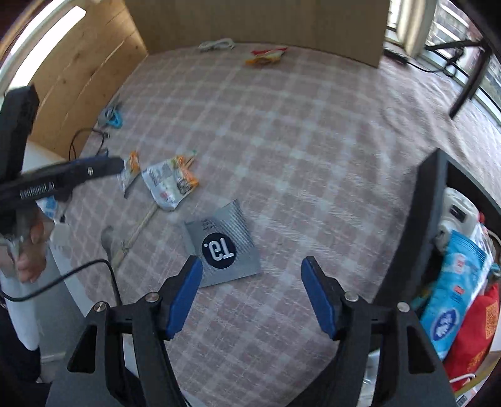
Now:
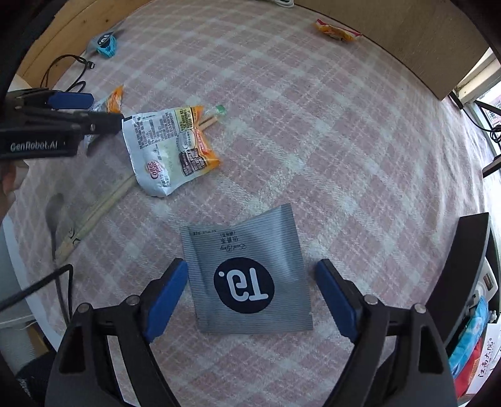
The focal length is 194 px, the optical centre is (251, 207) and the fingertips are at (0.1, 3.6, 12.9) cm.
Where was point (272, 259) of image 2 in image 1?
[232, 231]
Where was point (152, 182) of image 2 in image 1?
[166, 203]
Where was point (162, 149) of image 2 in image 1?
[167, 183]
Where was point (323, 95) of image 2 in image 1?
[256, 118]
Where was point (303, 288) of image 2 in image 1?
[252, 246]
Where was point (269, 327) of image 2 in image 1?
[238, 274]
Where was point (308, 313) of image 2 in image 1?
[258, 260]
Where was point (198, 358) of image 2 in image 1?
[206, 311]
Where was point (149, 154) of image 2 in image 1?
[161, 188]
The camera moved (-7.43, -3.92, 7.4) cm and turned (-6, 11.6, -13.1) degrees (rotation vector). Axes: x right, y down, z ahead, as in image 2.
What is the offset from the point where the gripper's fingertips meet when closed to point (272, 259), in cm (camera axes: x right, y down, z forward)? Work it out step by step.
In image 1: (232, 231)
Lens distortion: small
Corrected for the turn = (232, 231) rotated by (6, -11.6, 13.1) degrees = (189, 202)
Parallax in x = 189 - 272 = -83 px
Pixels from centre = 189 - 251 = -62 px
Depth = (focal length × move right - pixels from centre × move ahead) / parallax = (194 × (-7.43) - (-62) × 7.4) / (-83) = (-1441.42 - (-458.8)) / (-83) = -982.62 / (-83) = 11.8 cm
Right of the camera = (x - centre x) × depth / focal length = (272 - 251) × 11.8 / 194 = 1.3 cm
Down from the camera = (y - centre y) × depth / focal length = (259 - 207) × 11.8 / 194 = 3.2 cm
From the fingertips = (right, down, depth) - fingertips = (1.3, 3.2, 11.8) - (0.1, 3.6, 12.9) = (1.2, -0.4, -1.1) cm
Would the fingertips close on that exact spot? yes
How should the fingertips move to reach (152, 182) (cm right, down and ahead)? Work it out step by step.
In image 1: (166, 203)
Lens distortion: too large to triangulate
Estimated depth ≈ 12.8 cm
Right of the camera ≈ -7.3 cm
Down from the camera ≈ -1.8 cm
From the fingertips = (right, down, depth) - fingertips = (-7.3, -1.8, 12.8) - (0.1, 3.6, 12.9) = (-7.4, -5.4, -0.1) cm
Would the fingertips close on that exact spot? no
